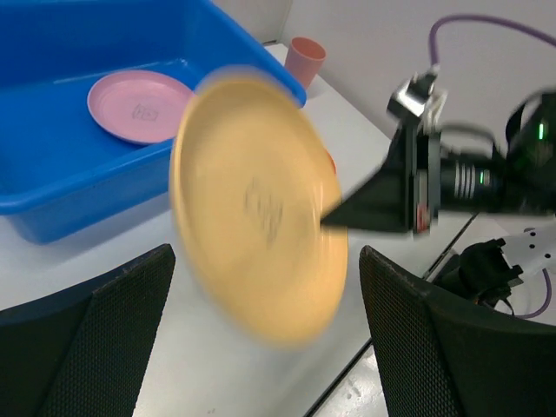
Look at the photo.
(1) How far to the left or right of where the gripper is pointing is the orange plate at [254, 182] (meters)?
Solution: left 0.014 m
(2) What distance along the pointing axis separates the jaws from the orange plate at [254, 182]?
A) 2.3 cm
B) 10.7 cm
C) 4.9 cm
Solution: B
